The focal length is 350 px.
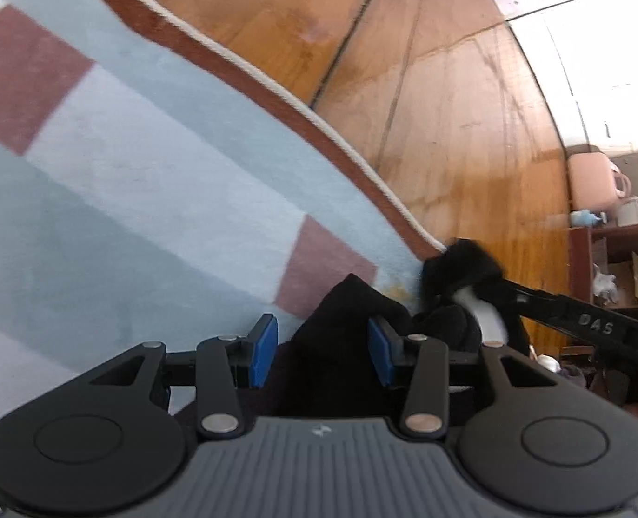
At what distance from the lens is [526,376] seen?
0.249 ft

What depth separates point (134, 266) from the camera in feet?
0.413

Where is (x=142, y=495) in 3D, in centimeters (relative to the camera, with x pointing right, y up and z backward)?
(-2.9, -3.9, -4.1)

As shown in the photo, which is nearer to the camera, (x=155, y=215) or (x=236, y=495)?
(x=236, y=495)

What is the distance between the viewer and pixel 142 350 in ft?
0.291

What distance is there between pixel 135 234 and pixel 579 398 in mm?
157

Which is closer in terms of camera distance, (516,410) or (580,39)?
(516,410)

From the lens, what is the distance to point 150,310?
0.129 m

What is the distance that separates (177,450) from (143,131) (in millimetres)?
128

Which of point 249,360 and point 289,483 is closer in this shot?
point 289,483

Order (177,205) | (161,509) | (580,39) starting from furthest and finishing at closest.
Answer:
(580,39), (177,205), (161,509)

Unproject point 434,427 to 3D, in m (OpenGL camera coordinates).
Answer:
(0.023, -0.034, -0.060)

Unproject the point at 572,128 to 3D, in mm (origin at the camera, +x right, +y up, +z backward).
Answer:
(1089, 556, -1113)

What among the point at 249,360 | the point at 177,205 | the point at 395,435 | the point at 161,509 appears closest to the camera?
the point at 161,509

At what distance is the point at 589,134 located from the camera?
3.601 ft

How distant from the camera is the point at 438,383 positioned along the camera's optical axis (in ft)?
0.254

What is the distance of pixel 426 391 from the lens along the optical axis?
74 millimetres

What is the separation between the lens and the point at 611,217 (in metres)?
1.016

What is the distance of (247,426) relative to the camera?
64 mm

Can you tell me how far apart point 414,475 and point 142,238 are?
127 mm

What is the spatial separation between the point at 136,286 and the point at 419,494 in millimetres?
124

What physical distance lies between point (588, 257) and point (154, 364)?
133.7cm

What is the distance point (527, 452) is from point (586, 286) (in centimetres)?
125.0
